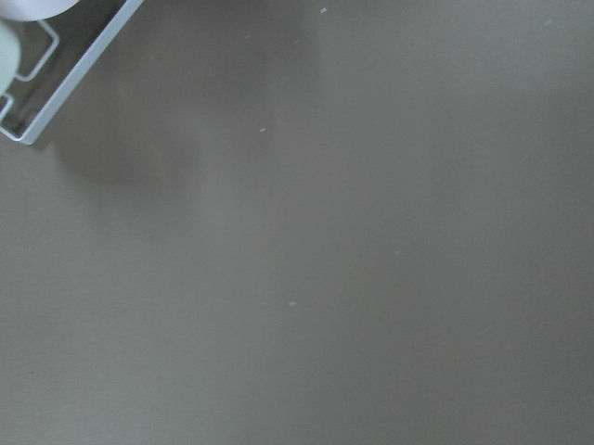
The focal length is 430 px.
Estimate the real-world distance between the spot at (481, 353) and the spot at (284, 417). Give it in metres.

0.160

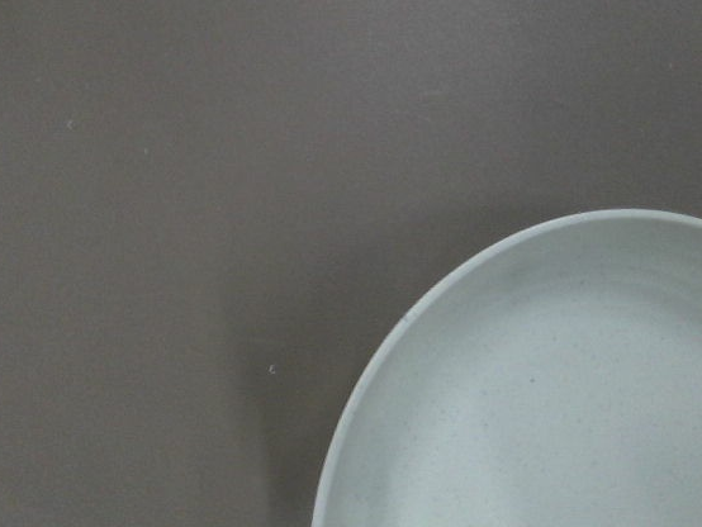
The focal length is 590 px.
Estimate the real-world distance between the spot at (606, 340) and the spot at (129, 139). Give it in metres.

0.166

